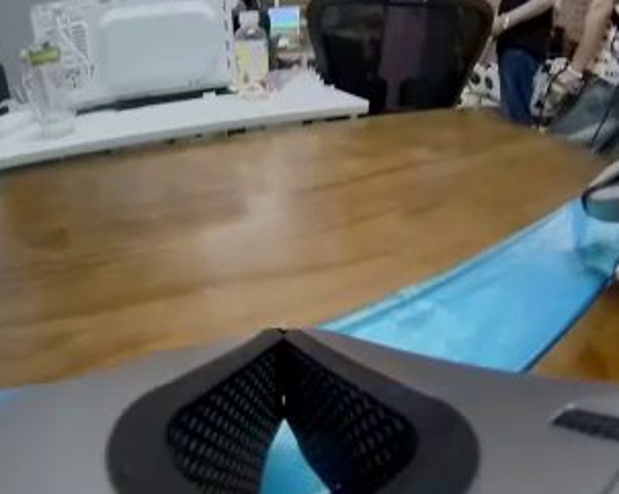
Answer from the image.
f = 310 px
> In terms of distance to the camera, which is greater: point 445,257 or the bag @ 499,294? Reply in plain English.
Point 445,257 is further.
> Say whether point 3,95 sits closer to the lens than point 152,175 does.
Nope.
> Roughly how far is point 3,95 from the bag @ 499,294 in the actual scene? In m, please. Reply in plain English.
My estimate is 1.061 m.
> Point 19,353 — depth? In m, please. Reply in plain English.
Somewhere near 0.156 m.
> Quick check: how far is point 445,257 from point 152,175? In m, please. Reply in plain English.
Roughly 0.351 m in a straight line.
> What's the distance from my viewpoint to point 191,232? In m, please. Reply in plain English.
About 0.275 m from the camera.
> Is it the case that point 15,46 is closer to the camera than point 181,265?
Nope.
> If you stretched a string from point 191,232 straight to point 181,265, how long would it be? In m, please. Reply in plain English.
My estimate is 0.045 m.
